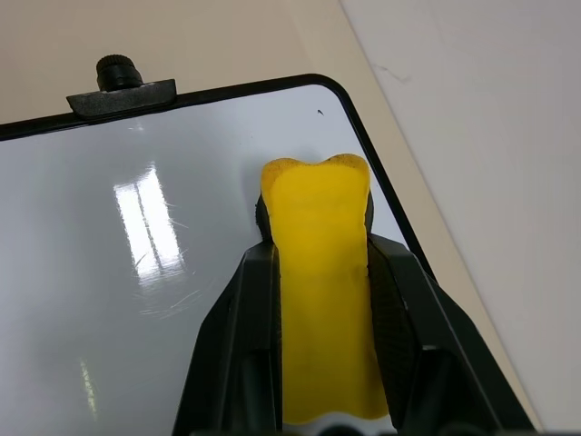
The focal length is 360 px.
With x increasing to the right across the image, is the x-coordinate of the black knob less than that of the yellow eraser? Yes
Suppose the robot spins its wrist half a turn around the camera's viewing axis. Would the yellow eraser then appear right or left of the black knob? Left
